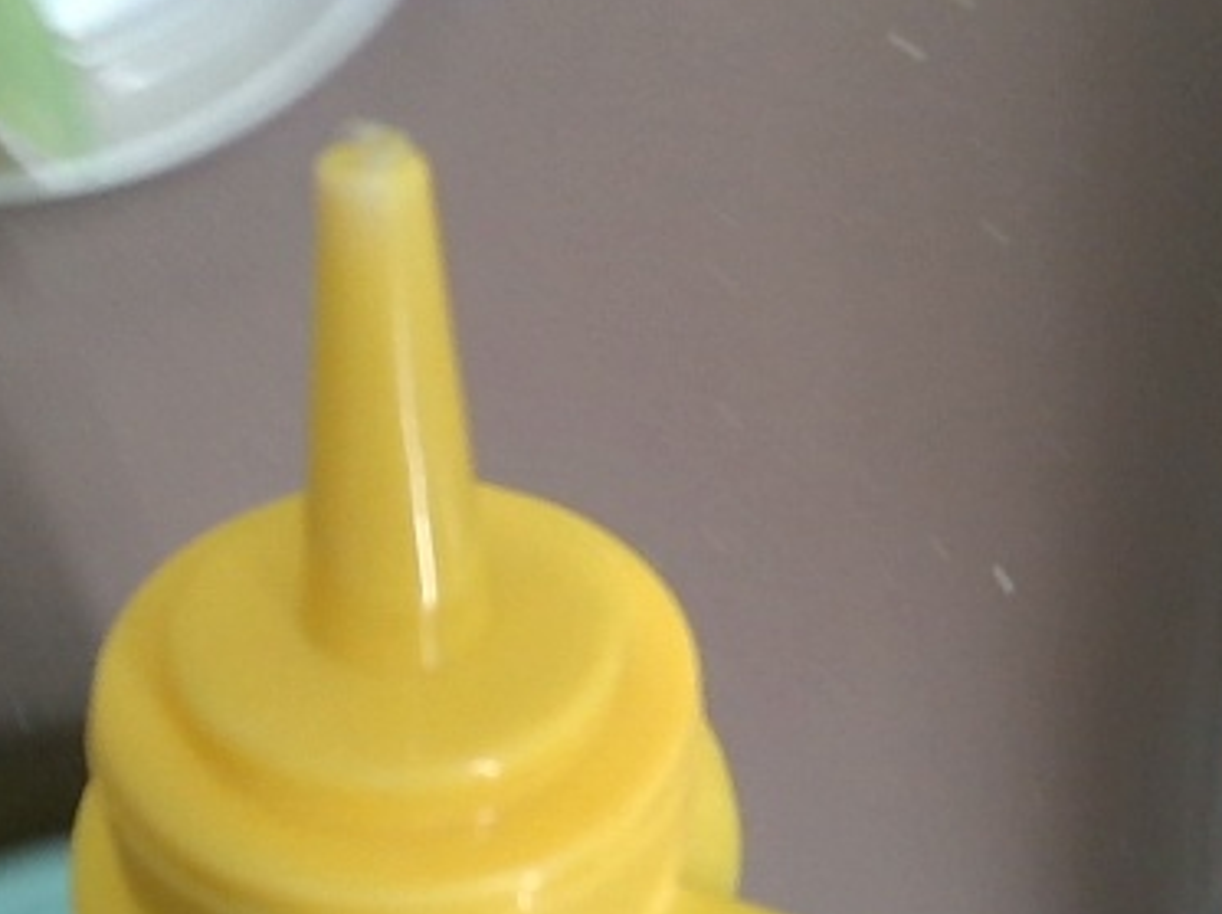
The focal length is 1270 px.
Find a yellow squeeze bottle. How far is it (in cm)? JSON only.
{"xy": [411, 791], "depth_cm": 8.4}
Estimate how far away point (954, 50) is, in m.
0.332
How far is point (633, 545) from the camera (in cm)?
34.6
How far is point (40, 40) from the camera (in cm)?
17.8
